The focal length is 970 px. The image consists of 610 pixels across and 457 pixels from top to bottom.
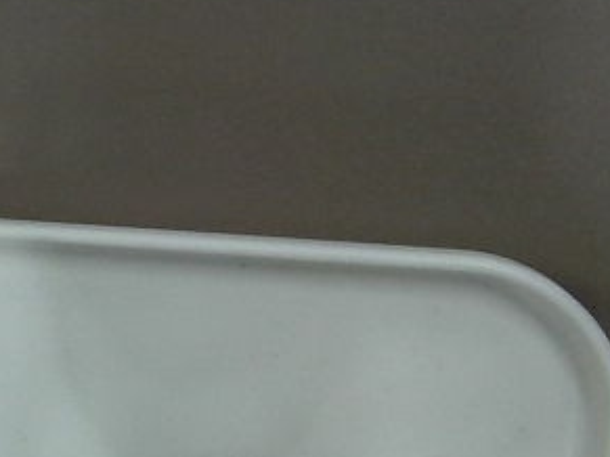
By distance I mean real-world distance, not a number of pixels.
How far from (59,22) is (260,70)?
0.157 feet

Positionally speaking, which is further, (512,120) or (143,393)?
(143,393)

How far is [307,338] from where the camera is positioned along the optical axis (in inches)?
9.06

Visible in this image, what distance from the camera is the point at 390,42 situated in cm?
20.8

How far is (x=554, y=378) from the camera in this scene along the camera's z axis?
8.75 inches

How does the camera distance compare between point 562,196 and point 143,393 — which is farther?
point 143,393

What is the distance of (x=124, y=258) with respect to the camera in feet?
0.758

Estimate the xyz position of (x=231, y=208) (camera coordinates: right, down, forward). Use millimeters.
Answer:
(-17, -5, 224)

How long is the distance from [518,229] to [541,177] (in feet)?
0.041

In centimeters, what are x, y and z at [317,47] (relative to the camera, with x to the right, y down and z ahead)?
(0.3, -3.9, 21.0)

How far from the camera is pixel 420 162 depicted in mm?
215

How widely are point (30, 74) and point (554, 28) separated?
0.381 ft

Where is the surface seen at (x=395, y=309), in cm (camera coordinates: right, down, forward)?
(2.0, 1.8, 22.5)

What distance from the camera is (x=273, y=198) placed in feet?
0.728

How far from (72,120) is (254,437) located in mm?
89

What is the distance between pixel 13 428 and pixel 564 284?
14.2 centimetres

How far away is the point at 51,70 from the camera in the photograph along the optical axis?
22.0 cm

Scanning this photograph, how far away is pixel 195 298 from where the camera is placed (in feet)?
0.760

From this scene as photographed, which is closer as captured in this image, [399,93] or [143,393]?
[399,93]

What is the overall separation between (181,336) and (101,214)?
1.39 inches

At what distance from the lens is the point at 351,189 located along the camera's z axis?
21.9 cm
